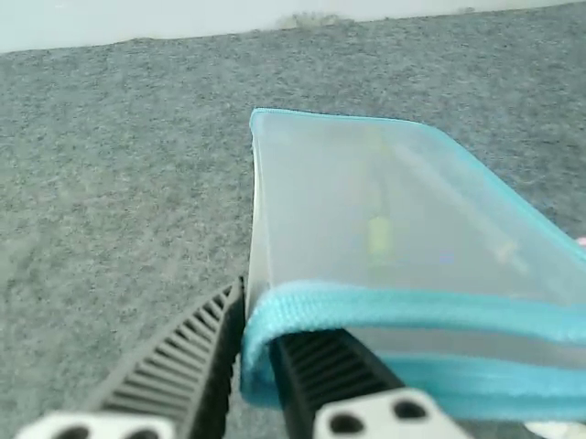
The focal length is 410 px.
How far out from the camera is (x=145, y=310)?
21.2cm

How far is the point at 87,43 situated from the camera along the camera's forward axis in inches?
14.53

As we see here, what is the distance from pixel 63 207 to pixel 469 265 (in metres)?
0.234

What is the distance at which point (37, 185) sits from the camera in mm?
267

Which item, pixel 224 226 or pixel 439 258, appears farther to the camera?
pixel 224 226

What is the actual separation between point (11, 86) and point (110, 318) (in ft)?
0.787

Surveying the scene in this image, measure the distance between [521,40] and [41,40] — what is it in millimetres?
415

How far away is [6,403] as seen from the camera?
187 mm

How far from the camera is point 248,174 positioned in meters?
0.268

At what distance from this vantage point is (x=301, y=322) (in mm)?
100

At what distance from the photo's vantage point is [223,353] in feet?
0.324

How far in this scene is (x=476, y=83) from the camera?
12.53 inches

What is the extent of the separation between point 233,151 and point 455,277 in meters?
0.164

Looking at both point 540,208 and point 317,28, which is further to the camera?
point 317,28

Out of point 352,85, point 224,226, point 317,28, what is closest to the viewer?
point 224,226

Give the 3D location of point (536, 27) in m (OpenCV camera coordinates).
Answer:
(0.214, -0.169, 0.362)

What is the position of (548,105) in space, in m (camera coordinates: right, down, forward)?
(0.185, -0.083, 0.298)

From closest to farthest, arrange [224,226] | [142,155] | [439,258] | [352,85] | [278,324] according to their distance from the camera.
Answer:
[278,324]
[439,258]
[224,226]
[142,155]
[352,85]

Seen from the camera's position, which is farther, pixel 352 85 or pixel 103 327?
pixel 352 85

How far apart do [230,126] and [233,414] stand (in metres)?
0.193

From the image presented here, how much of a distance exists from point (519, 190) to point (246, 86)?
209mm

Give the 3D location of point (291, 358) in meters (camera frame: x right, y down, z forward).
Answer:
(0.000, 0.032, 0.095)

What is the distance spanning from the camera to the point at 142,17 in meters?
0.367
